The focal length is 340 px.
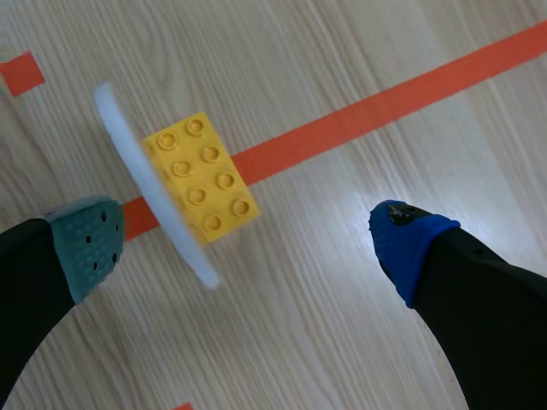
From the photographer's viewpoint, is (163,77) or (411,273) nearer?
(411,273)

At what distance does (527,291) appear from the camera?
6.0cm

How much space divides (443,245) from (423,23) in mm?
190

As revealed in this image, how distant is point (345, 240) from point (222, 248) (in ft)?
0.24

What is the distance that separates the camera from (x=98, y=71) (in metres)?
0.20

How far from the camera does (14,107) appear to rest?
0.19 m

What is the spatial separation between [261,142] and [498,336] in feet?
0.52

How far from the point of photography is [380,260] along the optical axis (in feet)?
0.37

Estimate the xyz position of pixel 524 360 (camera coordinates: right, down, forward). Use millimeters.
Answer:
(46, 29, 61)

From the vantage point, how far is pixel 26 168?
18.8 cm

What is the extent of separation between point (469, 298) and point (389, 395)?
155 millimetres

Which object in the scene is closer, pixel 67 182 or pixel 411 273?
pixel 411 273

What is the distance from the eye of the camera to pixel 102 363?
0.606 feet

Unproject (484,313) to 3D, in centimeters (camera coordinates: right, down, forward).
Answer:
(4.4, 2.4, 7.1)

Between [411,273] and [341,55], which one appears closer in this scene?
[411,273]

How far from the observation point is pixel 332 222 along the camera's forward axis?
20.1cm

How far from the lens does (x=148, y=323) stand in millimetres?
188
